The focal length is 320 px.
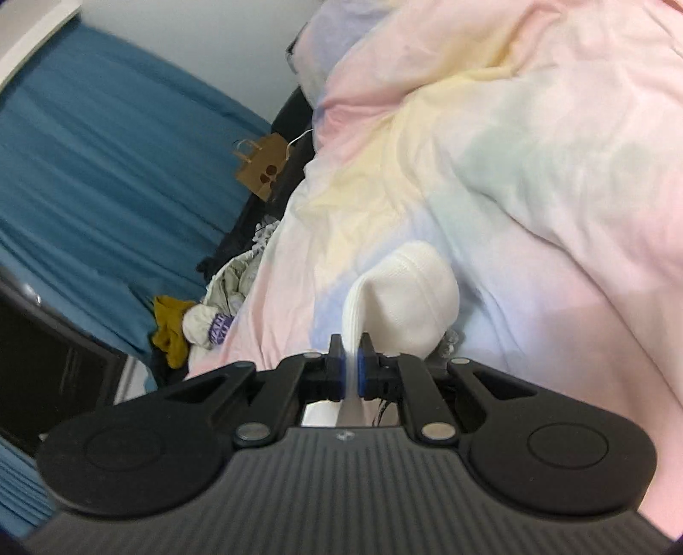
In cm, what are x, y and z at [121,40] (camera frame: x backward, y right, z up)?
(-124.7, -148.1, 147.7)

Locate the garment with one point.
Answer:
(409, 299)

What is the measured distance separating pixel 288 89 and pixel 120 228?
1.143 metres

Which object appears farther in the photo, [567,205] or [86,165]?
[86,165]

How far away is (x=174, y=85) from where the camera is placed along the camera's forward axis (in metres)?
1.494

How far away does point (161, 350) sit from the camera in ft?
3.784

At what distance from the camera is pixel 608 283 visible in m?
0.135

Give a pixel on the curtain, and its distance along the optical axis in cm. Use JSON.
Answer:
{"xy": [106, 170], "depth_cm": 127.5}

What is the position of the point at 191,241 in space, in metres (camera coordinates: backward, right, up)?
(-1.521, -0.823, 0.137)

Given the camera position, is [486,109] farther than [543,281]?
Yes

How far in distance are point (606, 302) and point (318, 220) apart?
40.1 centimetres

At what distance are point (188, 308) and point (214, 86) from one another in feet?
4.420

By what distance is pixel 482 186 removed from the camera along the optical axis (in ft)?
0.768

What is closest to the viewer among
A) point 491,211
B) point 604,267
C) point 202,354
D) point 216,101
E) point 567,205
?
point 604,267

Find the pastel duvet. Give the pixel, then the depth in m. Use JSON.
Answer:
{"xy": [533, 170], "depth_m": 0.186}

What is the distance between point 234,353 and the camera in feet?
1.444

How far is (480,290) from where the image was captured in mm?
219

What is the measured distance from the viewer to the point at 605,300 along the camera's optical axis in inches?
5.53

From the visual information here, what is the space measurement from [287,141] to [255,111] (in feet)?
1.645

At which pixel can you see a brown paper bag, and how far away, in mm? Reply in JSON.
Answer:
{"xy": [260, 170], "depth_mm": 1471}

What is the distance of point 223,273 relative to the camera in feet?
3.690
